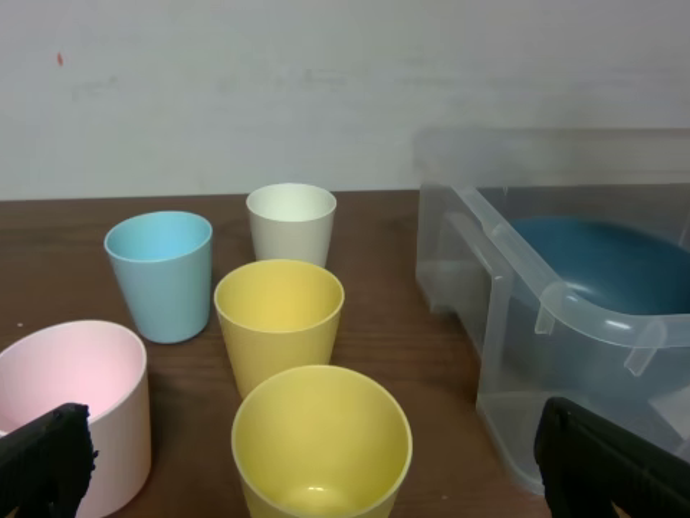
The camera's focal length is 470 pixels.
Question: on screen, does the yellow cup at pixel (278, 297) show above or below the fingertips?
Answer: above

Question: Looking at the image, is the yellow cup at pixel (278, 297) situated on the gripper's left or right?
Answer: left

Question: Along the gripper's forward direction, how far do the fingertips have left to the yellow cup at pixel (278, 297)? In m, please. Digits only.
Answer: 0.203

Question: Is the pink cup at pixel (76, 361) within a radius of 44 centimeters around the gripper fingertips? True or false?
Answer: true

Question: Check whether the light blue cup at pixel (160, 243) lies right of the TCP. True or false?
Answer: false

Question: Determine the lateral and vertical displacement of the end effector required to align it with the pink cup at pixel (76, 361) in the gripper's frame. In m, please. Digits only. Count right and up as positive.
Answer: [-0.126, -0.093]

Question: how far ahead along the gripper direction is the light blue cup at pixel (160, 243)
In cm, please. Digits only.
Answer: 26.2

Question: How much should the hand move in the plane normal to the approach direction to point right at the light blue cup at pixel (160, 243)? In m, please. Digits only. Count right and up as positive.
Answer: [-0.113, -0.077]

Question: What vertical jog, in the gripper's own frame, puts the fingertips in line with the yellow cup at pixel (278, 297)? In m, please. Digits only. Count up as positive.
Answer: -0.090

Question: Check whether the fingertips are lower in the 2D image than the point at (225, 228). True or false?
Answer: true

